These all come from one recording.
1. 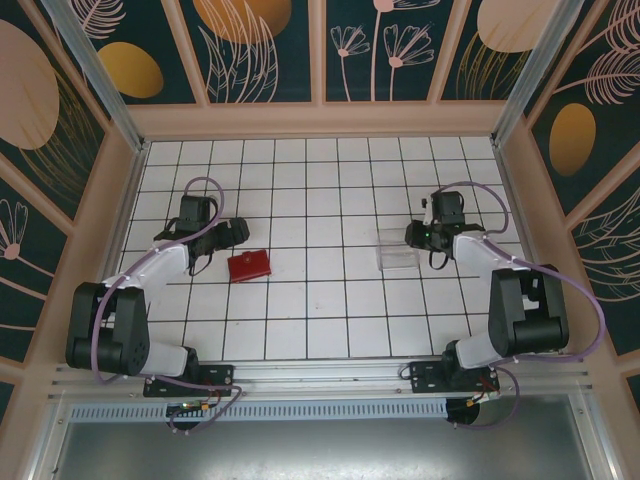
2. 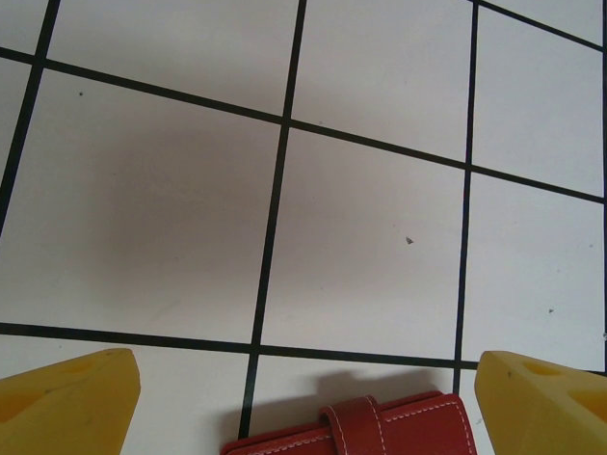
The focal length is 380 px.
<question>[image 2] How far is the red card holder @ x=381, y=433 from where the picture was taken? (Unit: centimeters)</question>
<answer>Around 14.7 cm.</answer>
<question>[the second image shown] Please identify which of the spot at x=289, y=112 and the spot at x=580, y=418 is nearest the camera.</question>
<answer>The spot at x=580, y=418.</answer>
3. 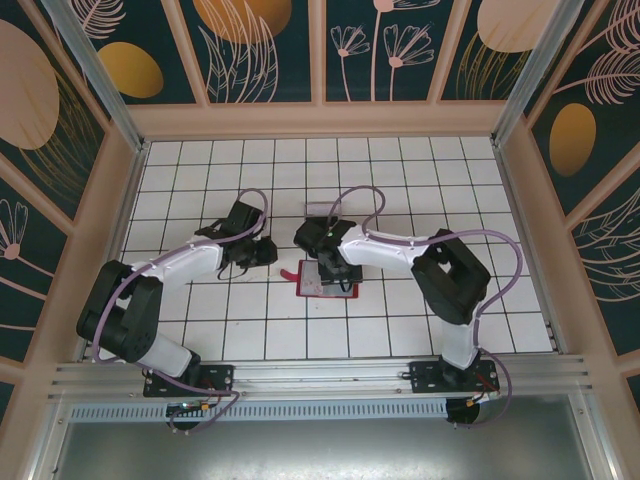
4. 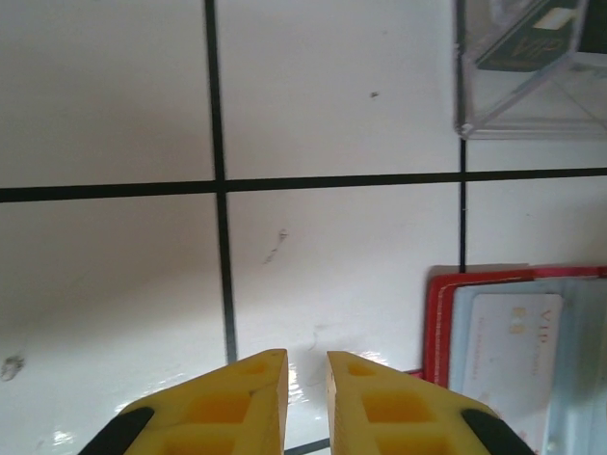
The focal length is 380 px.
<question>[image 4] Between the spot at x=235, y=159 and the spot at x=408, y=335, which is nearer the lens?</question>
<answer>The spot at x=235, y=159.</answer>
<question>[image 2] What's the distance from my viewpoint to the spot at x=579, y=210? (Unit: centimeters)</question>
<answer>Around 22.0 cm.</answer>
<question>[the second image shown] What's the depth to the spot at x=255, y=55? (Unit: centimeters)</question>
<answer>Around 17.3 cm.</answer>
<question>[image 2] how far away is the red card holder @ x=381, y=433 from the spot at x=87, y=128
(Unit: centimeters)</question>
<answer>Around 16.6 cm.</answer>
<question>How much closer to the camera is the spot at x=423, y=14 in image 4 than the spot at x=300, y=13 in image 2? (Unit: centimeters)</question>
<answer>3.7 cm.</answer>
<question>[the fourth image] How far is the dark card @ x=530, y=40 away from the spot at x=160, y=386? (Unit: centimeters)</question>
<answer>Around 17.8 cm.</answer>
